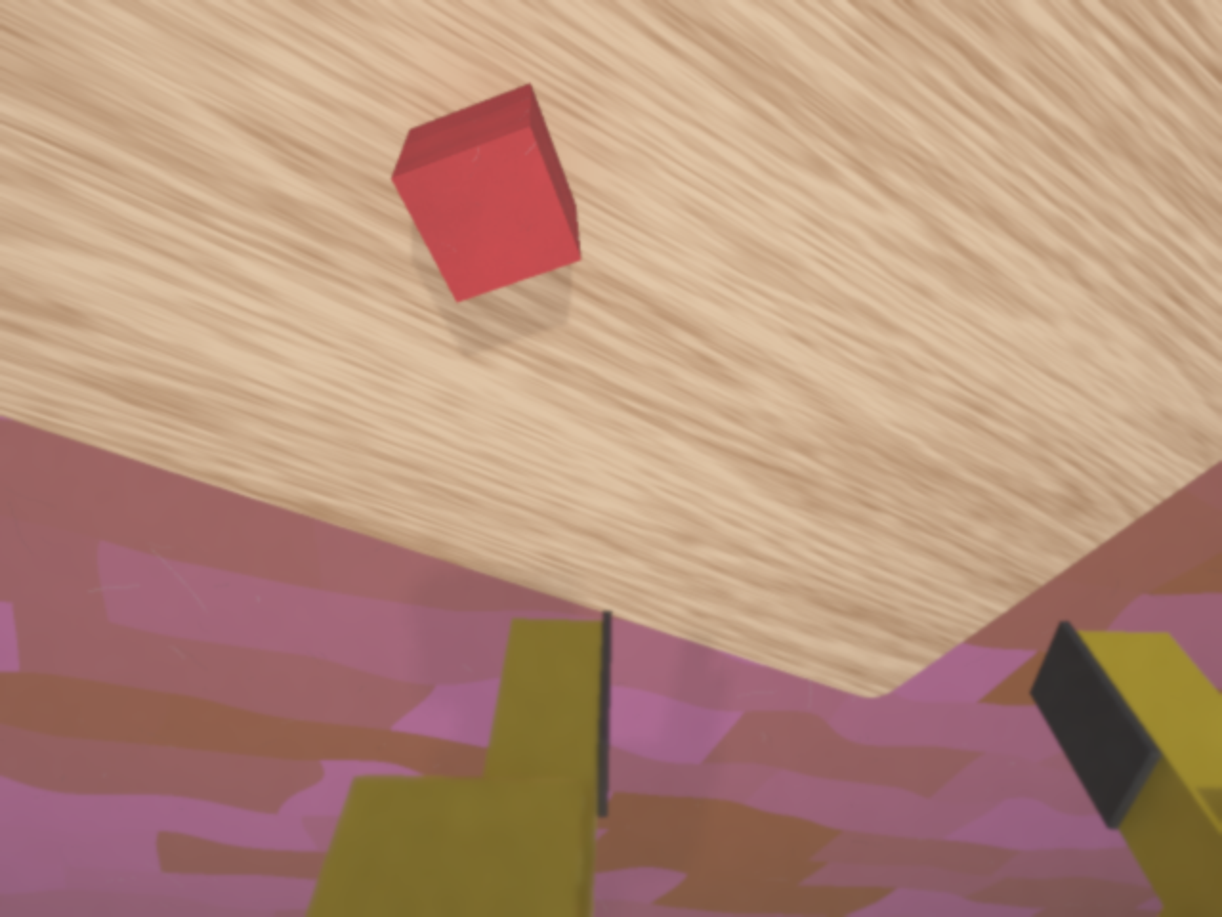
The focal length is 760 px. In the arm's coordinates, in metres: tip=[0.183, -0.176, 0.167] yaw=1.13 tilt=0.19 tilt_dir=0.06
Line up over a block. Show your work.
Block: at (489, 193)
Where the gripper would land: (663, 169)
Error right in the image ≈ -0.048 m
Error up in the image ≈ 0.008 m (as if seen from straight overhead; perspective puts the point's pixel below the landing spot)
Image right, in the arm's axes = (cos(yaw), sin(yaw)) = (cos(1.13), sin(1.13)) = (0.427, 0.904)
Image up, in the arm's axes = (-sin(yaw), cos(yaw)) = (-0.904, 0.427)
Move = error right × image right + error up × image up = -0.048 × (0.427, 0.904) + 0.008 × (-0.904, 0.427) = (-0.028, -0.040) m
Goal = tip + move = (0.183, -0.176) + (-0.028, -0.040) = (0.155, -0.216) m
Length of the move = √((-0.028)² + (-0.040)²) = 0.049 m
Already lined up (within 0.02 m)? 0.049 ≥ 0.02, so no
